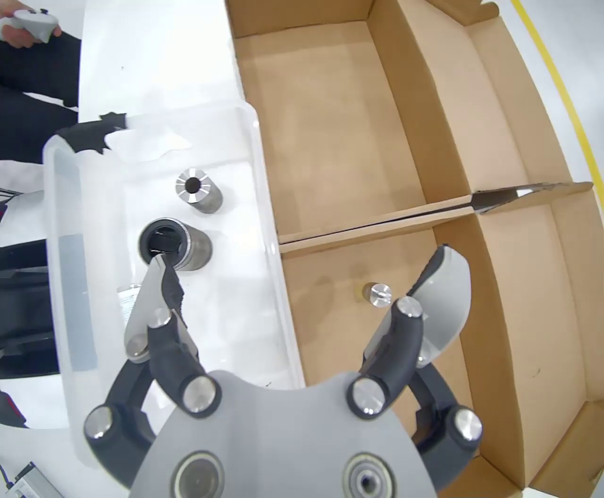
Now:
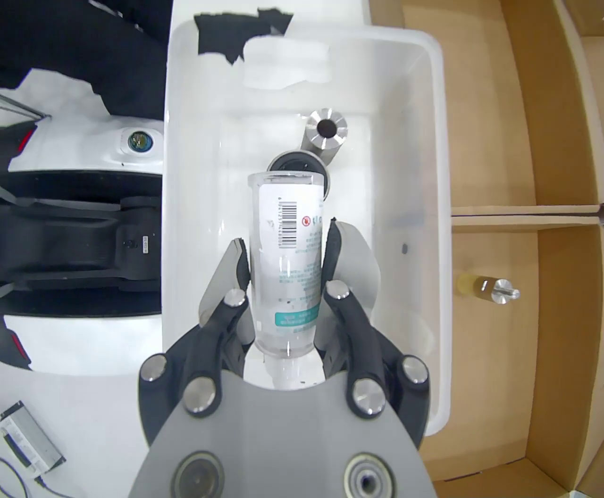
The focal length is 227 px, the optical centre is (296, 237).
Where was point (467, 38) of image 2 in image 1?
[333, 68]
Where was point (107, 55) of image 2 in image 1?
hidden
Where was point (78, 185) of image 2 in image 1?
hidden
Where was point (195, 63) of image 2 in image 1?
[77, 158]
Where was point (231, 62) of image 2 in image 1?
[101, 153]
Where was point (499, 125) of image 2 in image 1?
[374, 139]
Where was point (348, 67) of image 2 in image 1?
[197, 133]
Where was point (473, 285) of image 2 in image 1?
[362, 291]
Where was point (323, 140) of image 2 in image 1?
[191, 195]
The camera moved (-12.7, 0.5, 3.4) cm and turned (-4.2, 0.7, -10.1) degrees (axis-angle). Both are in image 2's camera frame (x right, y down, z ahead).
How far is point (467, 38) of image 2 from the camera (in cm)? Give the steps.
Same point in image 1: (333, 68)
Lens distortion: too large to triangulate
Estimated depth ≈ 26.1 cm
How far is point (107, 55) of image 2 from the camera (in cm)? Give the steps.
Same point in image 1: hidden, so can't triangulate
Estimated depth ≈ 37.3 cm
